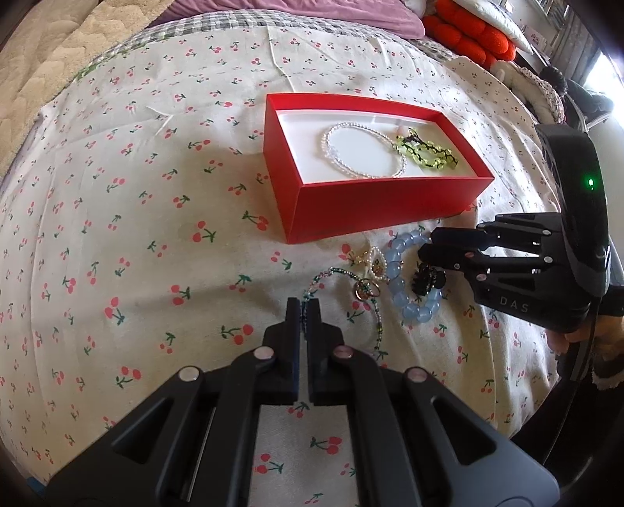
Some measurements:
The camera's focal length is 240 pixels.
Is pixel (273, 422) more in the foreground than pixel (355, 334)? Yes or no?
Yes.
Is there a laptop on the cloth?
No, there is no laptop on the cloth.
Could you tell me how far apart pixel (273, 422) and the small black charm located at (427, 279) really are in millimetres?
140 mm.
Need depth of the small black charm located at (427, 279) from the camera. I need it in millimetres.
158 mm.
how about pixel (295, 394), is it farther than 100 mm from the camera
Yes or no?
No.
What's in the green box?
The box is red, not green, and it holds a clear or white beaded bracelet and a yellow-green one.
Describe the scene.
A bed or similar soft surface is covered with a white cloth patterned with small cherries, and an open red box with bracelets inside sits on it. More bracelets lie on the cloth, with black gripper jaws reaching in from the bottom. Another black gripper device is on the right, with a hand near it.
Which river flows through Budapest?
The Danube
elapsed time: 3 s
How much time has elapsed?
3 seconds
